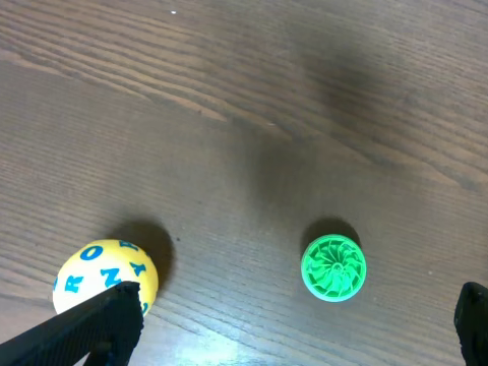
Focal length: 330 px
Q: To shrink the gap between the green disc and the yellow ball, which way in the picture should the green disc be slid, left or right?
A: left
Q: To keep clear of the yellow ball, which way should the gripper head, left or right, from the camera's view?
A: right
